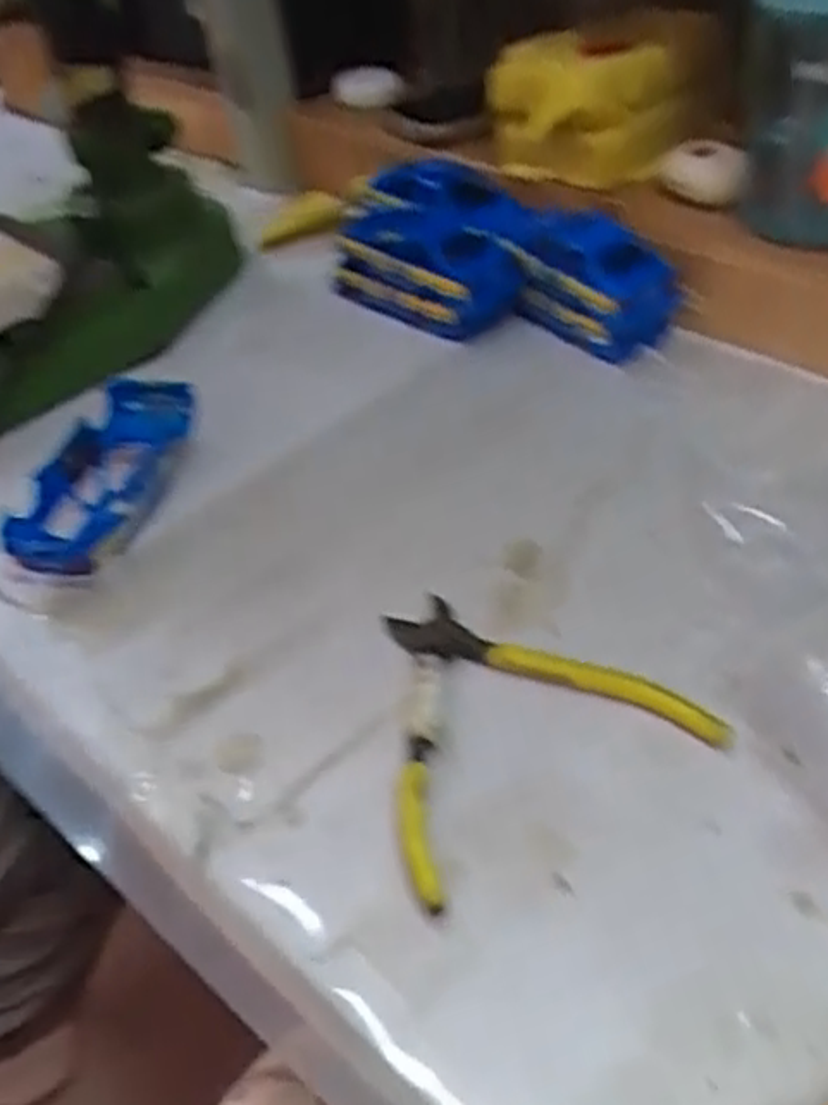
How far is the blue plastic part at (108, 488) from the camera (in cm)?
53.2
